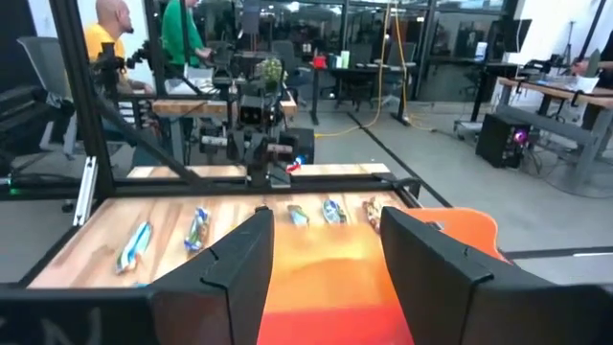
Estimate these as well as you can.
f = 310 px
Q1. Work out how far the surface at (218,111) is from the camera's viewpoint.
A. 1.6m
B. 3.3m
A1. A

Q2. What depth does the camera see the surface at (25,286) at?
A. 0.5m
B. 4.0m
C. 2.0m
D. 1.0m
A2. A

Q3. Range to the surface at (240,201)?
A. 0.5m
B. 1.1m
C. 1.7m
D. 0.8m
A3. D

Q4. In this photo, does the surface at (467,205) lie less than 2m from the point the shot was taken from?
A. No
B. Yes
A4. A

